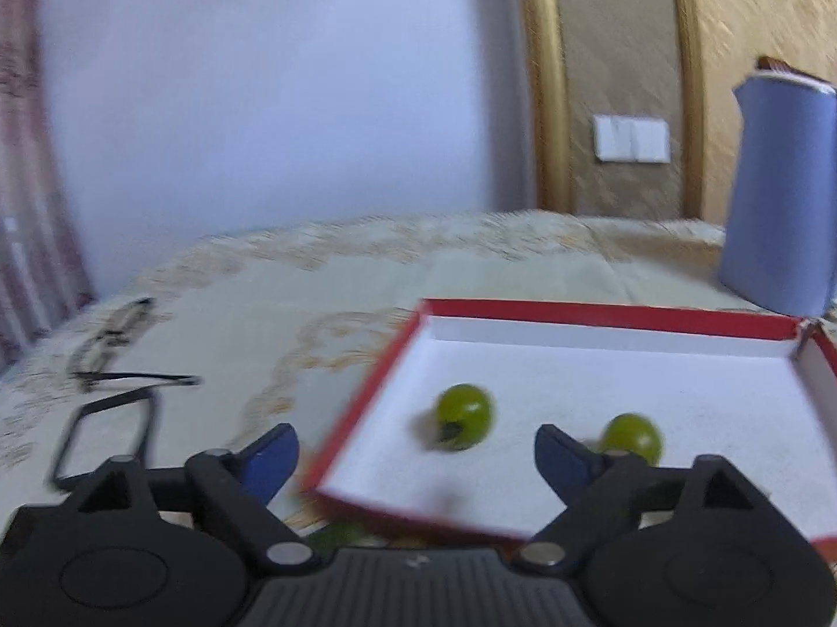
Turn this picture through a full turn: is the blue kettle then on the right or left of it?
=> right
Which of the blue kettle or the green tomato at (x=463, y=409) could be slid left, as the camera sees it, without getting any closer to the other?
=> the green tomato
